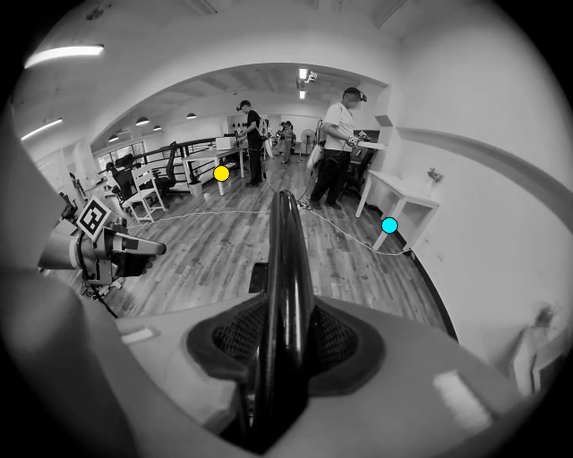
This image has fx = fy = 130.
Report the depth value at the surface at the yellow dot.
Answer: 3.51m
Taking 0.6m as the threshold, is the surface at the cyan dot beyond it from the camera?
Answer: yes
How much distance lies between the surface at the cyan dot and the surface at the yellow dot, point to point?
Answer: 4.06m
